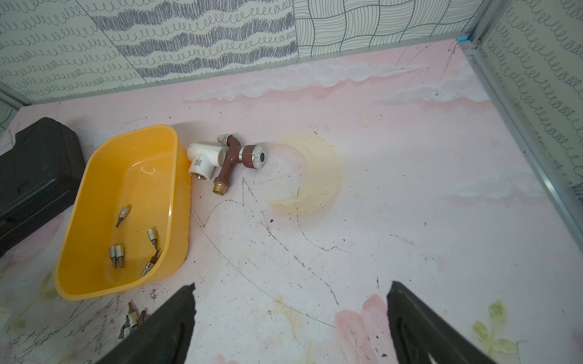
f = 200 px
Input: Which way should the end effector shift to line up with the white pipe fitting at (207, 156), left or right?
Output: left
Input: Along the approach direction, how far must the gripper still advance to reach the white pipe fitting at (207, 156), in centimeters? Roughly is fine.
Output: 27
Input: From the wrist camera, does the yellow box at (136, 171) show up left or right of the gripper?
Output: left
Input: Is the yellow box at (136, 171) still farther away than 62 cm along the line the tool tip is pointing?
Output: No.
